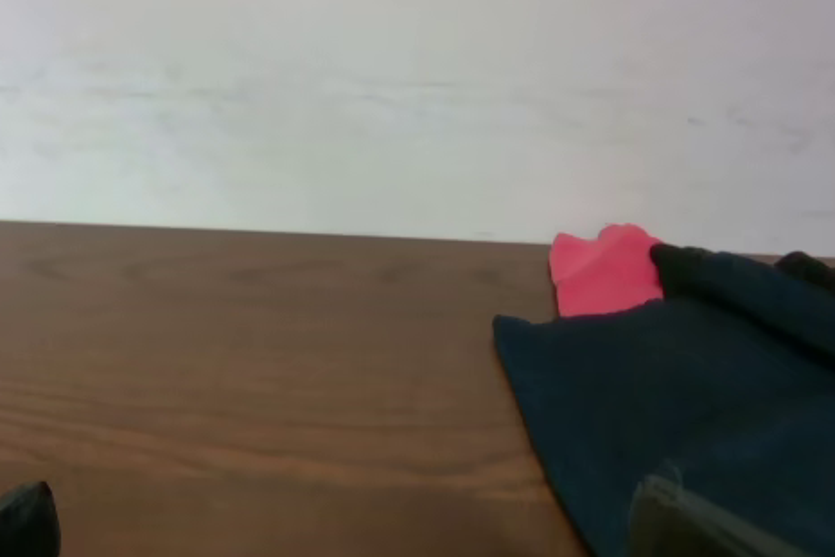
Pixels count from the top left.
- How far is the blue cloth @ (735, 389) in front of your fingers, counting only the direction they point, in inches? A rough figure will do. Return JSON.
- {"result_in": 9}
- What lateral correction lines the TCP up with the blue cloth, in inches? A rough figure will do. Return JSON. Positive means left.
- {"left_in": -9}
